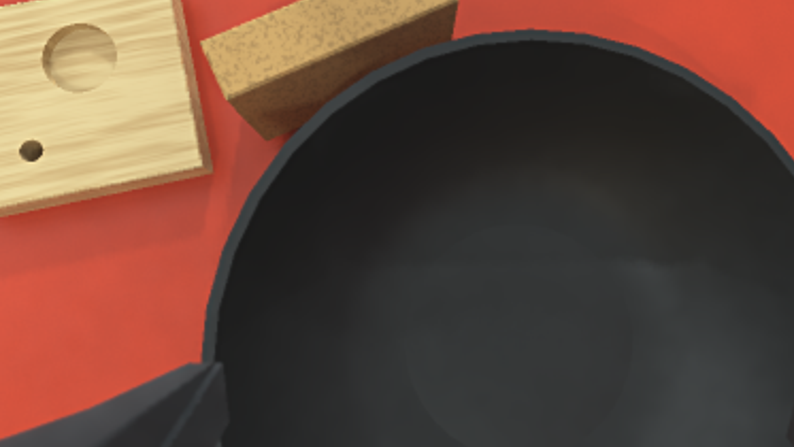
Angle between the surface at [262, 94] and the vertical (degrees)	1
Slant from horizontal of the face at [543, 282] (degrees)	0
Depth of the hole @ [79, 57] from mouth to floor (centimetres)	0.4
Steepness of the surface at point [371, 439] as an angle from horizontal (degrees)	35
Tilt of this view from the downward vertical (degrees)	6
